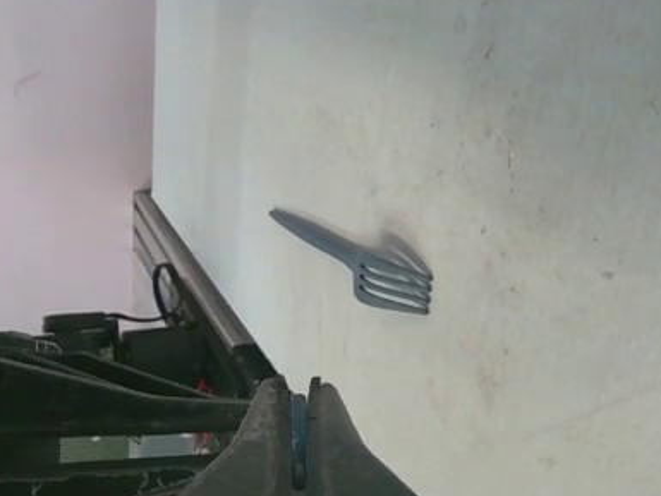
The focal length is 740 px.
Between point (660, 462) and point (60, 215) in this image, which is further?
point (60, 215)

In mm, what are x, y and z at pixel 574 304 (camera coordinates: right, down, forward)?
(76, 18, 233)

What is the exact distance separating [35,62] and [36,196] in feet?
0.472

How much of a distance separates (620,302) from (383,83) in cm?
16.0

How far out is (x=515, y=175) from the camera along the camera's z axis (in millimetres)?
257

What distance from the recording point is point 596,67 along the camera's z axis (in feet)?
0.730

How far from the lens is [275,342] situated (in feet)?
1.554

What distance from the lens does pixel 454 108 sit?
287 mm

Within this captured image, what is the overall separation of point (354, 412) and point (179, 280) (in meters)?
0.322

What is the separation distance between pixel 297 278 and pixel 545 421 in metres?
0.215

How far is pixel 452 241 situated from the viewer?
0.292m

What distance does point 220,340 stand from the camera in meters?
0.560

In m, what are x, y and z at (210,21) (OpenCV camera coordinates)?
(-0.090, -0.168, 0.564)

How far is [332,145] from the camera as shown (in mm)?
386

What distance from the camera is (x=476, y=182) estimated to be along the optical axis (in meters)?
0.277

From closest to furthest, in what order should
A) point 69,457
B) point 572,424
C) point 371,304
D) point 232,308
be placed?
1. point 69,457
2. point 572,424
3. point 371,304
4. point 232,308

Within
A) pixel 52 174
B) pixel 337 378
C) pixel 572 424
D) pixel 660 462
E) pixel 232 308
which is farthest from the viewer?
pixel 52 174

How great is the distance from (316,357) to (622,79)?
0.804ft

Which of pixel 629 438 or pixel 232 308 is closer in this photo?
pixel 629 438

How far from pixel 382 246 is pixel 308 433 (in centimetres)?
23.6

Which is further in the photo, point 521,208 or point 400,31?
point 400,31

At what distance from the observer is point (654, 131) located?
20.4 cm

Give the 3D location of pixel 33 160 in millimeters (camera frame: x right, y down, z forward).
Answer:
(-322, -94, 800)
